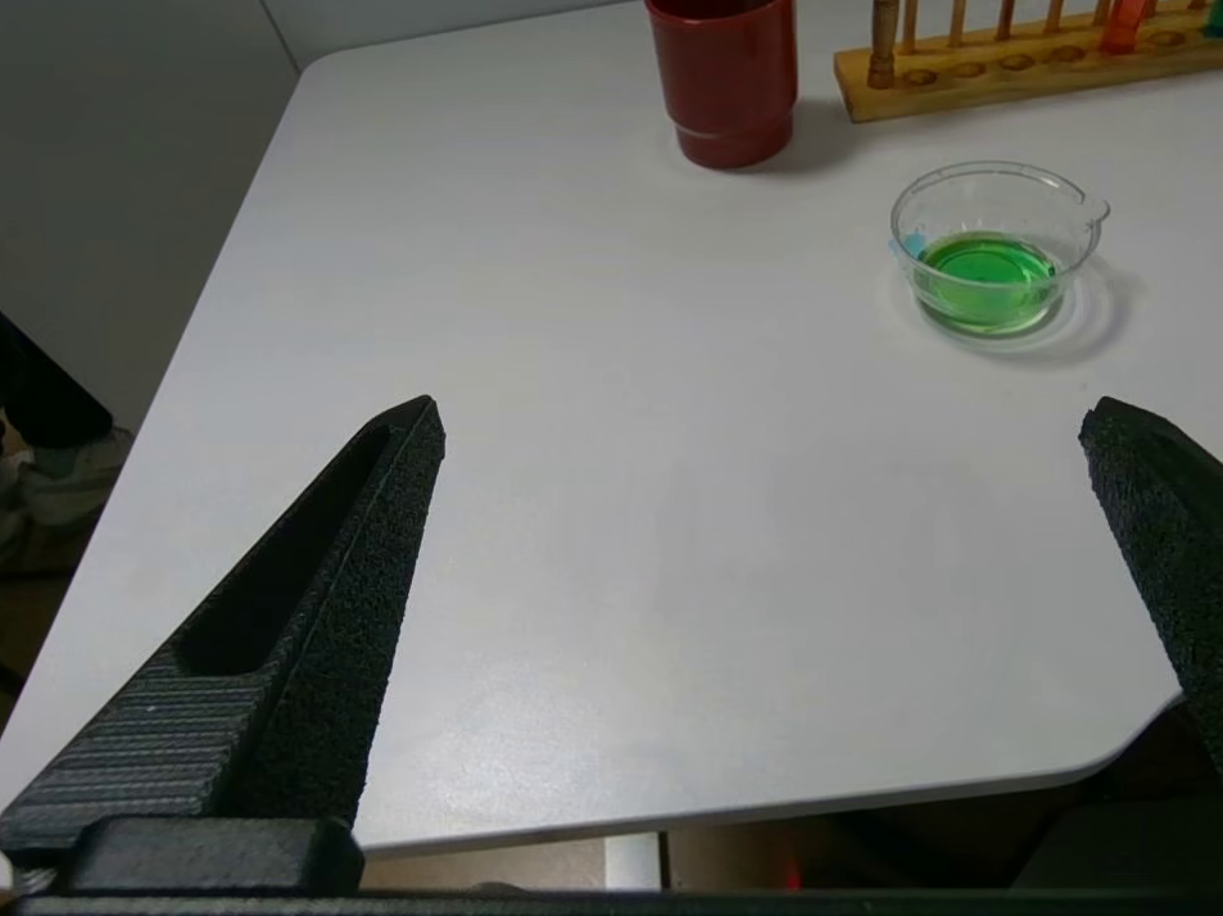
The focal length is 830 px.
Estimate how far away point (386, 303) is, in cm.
46.1
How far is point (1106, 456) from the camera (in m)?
0.12
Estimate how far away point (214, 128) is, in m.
0.72
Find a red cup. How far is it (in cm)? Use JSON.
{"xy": [723, 32], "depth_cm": 42.3}
